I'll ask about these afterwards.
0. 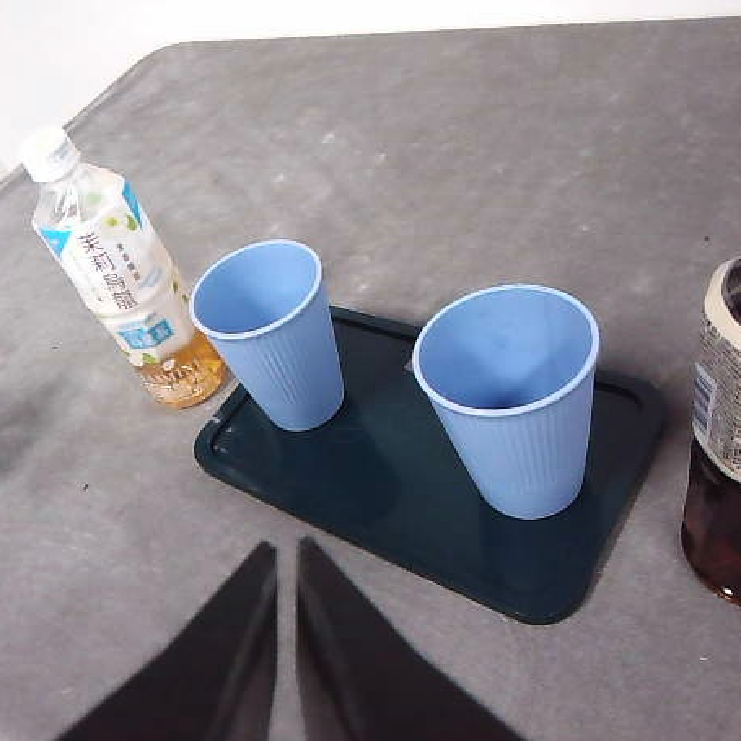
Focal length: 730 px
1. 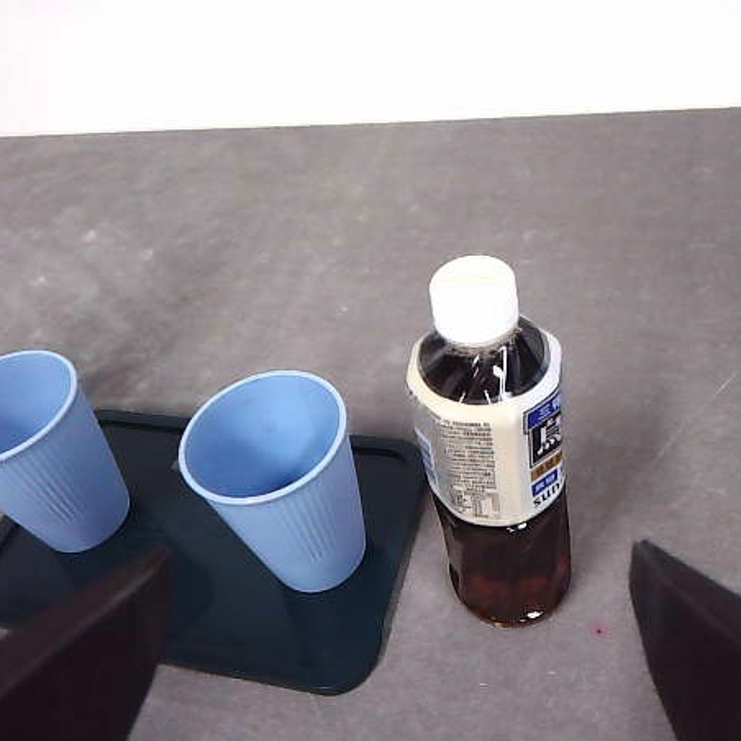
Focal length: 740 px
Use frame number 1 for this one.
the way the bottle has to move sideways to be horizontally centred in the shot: left.
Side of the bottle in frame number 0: left.
